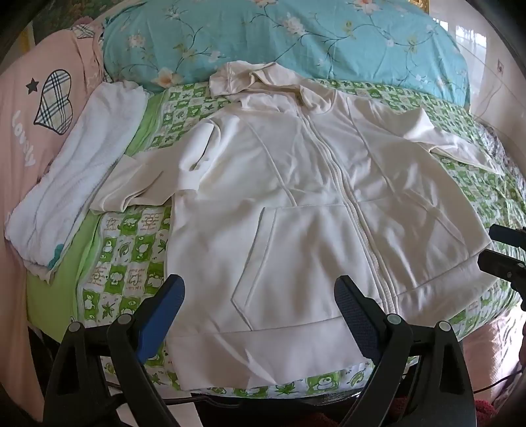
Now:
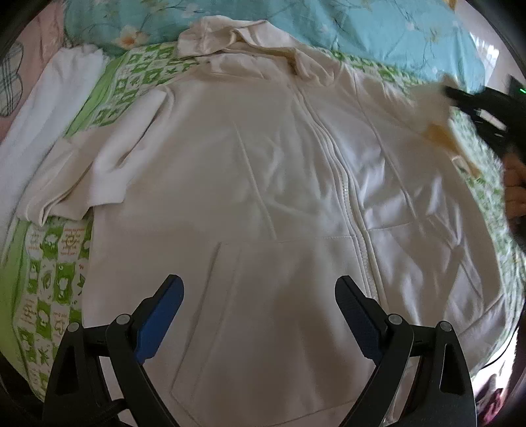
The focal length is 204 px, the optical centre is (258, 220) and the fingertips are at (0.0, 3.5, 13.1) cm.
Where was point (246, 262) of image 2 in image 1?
[280, 219]
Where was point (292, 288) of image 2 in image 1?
[308, 232]
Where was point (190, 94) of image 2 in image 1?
[230, 126]
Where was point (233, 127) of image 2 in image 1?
[263, 146]
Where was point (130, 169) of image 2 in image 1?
[201, 172]
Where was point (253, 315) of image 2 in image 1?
[285, 248]
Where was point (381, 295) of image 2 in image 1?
[370, 239]
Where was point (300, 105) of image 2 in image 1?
[307, 128]
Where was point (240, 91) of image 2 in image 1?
[265, 122]
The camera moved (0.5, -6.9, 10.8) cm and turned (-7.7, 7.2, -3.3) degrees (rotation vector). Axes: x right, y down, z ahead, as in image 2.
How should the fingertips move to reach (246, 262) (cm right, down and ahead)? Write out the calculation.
Match in image 1: (280, 219)
Lens distortion: small
Corrected for the turn = (280, 219) rotated by (7.7, -7.2, 3.3) degrees = (255, 192)
Disparity in y = 192 - 262 = -70 px
Pixels from centre = 192 - 220 = -28 px
Depth = (focal length · move down - pixels from centre · move ahead) / disparity = (204 · (-6.9) - (-28) · 10.8) / (-70) = (-1407.6 - (-302.4)) / (-70) = -1105.2 / (-70) = 15.8 cm
Right of the camera = (x - centre x) · depth / focal length = (246 - 258) · 15.8 / 204 = -0.9 cm
Down from the camera = (y - centre y) · depth / focal length = (262 - 220) · 15.8 / 204 = 3.3 cm
Offset = (right, down, depth) - fingertips = (-0.9, 3.3, 15.8) - (0.0, 3.5, 13.1) = (-0.9, -0.2, 2.7) cm
Between the fingers? no
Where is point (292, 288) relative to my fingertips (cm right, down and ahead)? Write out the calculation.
Match in image 1: (308, 232)
Lens distortion: small
Corrected for the turn = (308, 232) rotated by (7.7, -7.2, 3.3) degrees = (282, 207)
Disparity in y = 207 - 288 = -81 px
Pixels from centre = 207 - 220 = -13 px
Depth = (focal length · move down - pixels from centre · move ahead) / disparity = (204 · (-6.9) - (-13) · 10.8) / (-81) = (-1407.6 - (-140.4)) / (-81) = -1267.2 / (-81) = 15.6 cm
Right of the camera ≈ 2.8 cm
Down from the camera ≈ 5.5 cm
Offset = (right, down, depth) - fingertips = (2.8, 5.5, 15.6) - (0.0, 3.5, 13.1) = (2.8, 2.0, 2.5) cm
Between the fingers? no
